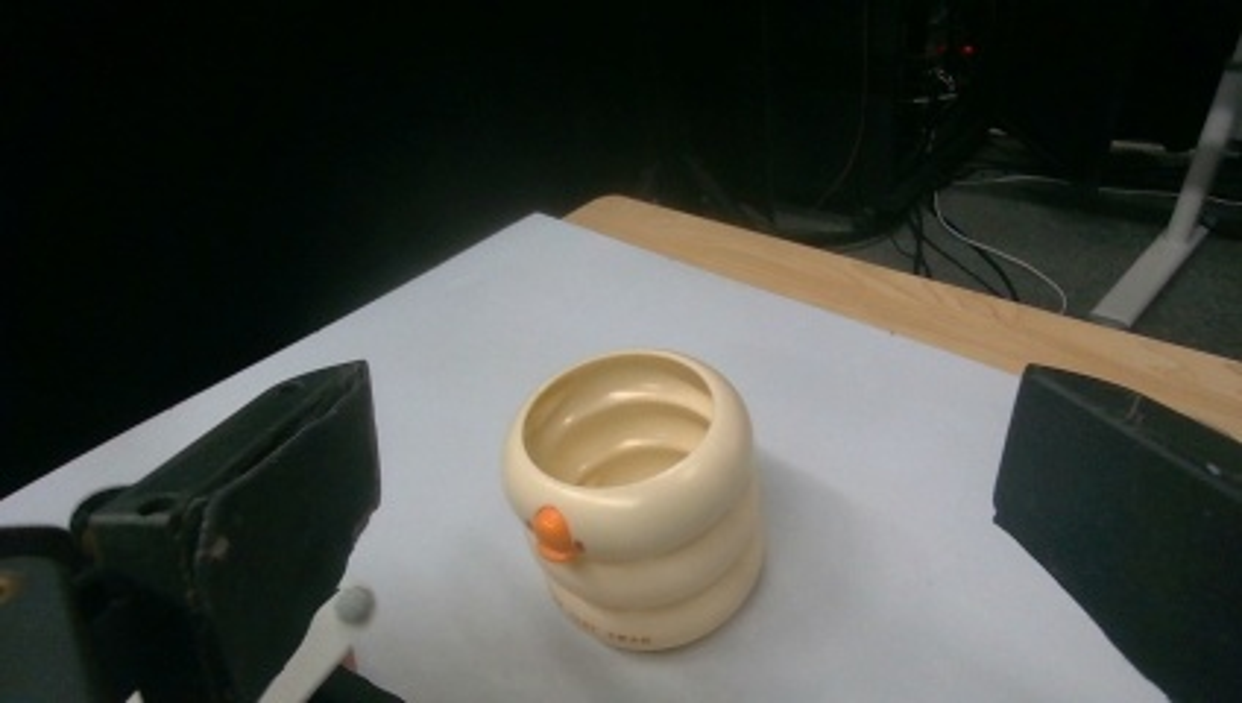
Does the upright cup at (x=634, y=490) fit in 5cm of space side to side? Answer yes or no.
No.

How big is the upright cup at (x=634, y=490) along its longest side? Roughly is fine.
13cm.

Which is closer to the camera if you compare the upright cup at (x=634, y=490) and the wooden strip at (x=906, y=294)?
The upright cup.

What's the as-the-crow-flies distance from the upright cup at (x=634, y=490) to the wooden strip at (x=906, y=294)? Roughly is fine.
34cm.

